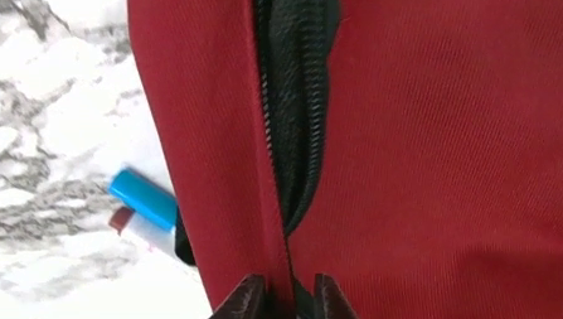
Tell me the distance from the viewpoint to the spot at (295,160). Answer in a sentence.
Along the camera's viewing axis, the spot at (295,160) is 16.8 cm out.
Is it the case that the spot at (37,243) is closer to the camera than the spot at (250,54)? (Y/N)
N.
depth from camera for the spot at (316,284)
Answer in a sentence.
The distance from the camera to the spot at (316,284) comes out to 13.3 cm.
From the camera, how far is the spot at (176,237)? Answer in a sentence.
Relative to the camera, the spot at (176,237) sits at a depth of 22.3 cm.
